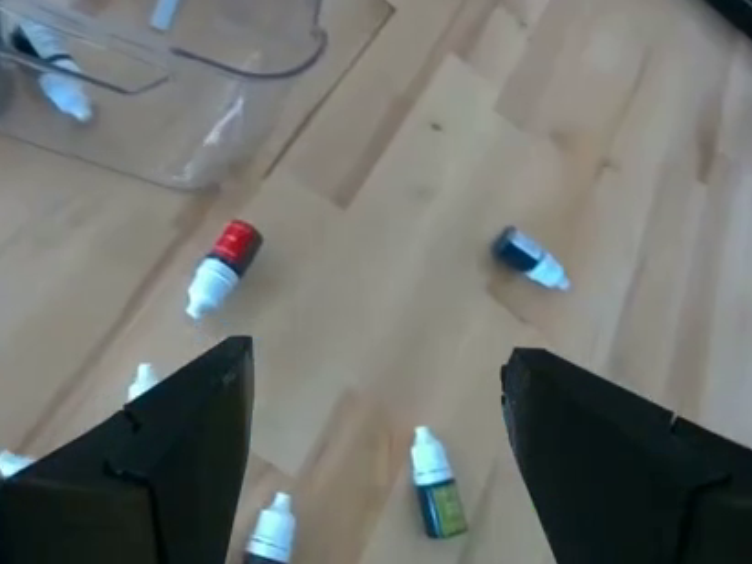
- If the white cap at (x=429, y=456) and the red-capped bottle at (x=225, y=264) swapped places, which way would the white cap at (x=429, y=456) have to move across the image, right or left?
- Left
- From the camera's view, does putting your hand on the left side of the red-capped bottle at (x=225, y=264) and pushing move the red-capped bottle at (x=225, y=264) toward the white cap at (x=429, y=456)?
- Yes
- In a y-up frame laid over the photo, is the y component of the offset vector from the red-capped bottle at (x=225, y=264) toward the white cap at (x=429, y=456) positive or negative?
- Negative
